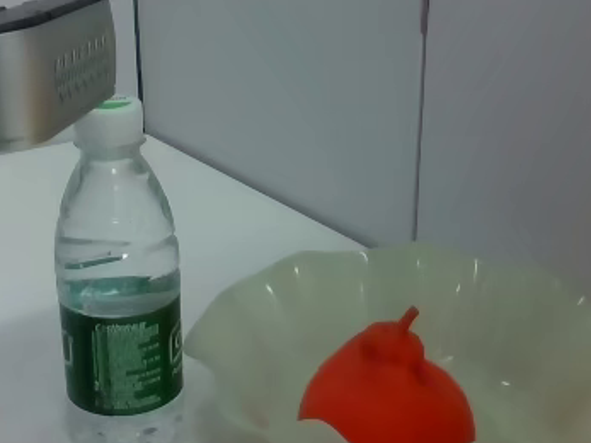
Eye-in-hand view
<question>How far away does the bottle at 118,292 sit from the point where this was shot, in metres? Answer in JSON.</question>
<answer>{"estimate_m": 0.477}</answer>
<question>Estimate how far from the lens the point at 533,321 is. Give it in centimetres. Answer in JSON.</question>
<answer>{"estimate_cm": 57.0}</answer>
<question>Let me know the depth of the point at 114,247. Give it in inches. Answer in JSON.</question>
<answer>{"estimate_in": 18.6}</answer>
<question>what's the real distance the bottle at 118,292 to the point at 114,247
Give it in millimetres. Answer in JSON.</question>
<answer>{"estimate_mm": 21}</answer>
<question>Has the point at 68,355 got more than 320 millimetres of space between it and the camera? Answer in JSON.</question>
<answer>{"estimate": true}</answer>
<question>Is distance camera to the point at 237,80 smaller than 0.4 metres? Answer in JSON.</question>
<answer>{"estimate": false}</answer>
